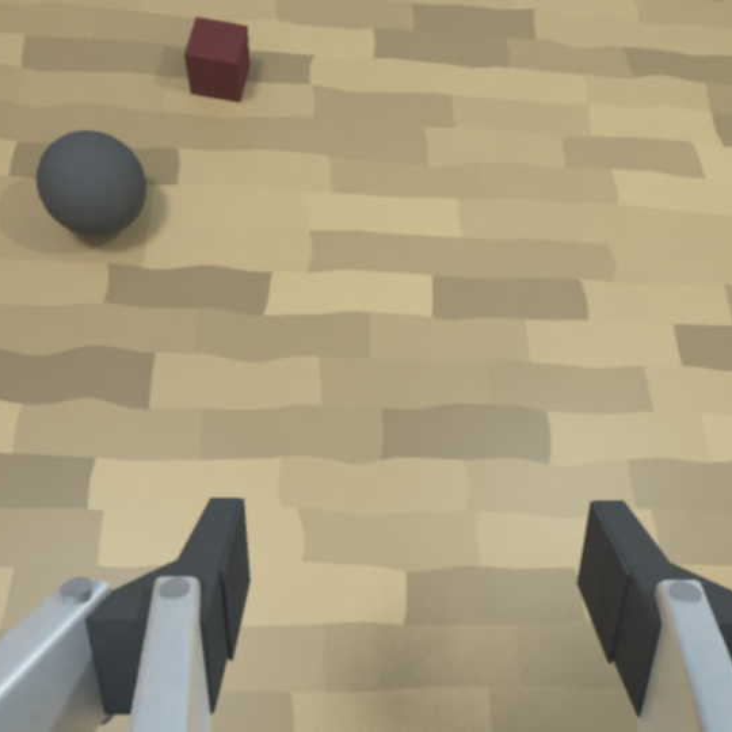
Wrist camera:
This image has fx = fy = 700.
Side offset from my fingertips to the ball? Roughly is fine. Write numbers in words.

Fifteen centimetres left.

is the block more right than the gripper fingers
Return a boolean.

False

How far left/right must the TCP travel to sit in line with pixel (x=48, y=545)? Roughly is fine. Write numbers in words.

Sixteen centimetres left.

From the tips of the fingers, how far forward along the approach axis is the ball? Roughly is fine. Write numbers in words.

Twenty-six centimetres.

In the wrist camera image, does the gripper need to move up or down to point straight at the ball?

Up.

